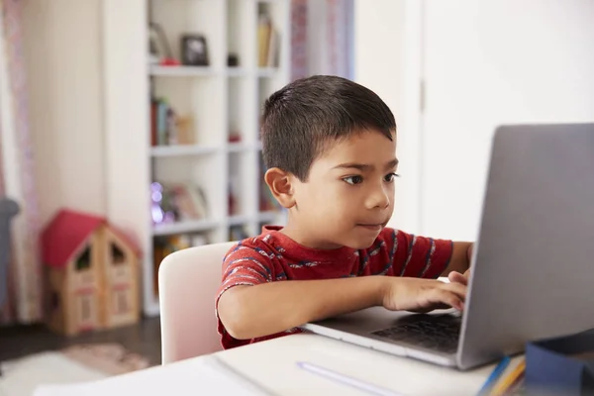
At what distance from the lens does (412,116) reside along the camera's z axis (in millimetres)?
2422

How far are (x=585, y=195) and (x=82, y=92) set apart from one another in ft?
11.7

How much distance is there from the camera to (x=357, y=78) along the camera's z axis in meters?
2.63

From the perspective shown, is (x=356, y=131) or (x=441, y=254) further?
(x=441, y=254)

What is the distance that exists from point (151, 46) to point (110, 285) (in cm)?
128

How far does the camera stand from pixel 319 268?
1212mm

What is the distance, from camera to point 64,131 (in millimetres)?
4023

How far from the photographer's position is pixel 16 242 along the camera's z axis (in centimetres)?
375

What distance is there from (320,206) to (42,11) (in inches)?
126

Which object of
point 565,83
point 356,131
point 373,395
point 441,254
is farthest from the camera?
point 565,83

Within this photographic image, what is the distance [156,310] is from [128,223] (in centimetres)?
49

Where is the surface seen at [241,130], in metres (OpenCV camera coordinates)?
(-0.33, -0.40, 4.46)

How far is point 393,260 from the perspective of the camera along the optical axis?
4.52ft

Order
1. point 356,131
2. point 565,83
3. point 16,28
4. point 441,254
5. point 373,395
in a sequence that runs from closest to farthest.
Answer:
point 373,395 < point 356,131 < point 441,254 < point 565,83 < point 16,28

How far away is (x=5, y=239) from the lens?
3.14 meters

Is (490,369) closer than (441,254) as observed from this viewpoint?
Yes

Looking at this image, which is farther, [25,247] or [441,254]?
[25,247]

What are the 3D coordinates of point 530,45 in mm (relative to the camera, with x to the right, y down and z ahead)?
(630, -414, 2053)

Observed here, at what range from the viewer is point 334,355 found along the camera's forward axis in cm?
89

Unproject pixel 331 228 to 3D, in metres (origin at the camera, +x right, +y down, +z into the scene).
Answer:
(0.05, 0.05, 1.14)

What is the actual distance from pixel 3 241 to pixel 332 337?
2.49 meters

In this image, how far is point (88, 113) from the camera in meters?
4.08

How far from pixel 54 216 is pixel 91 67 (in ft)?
2.67
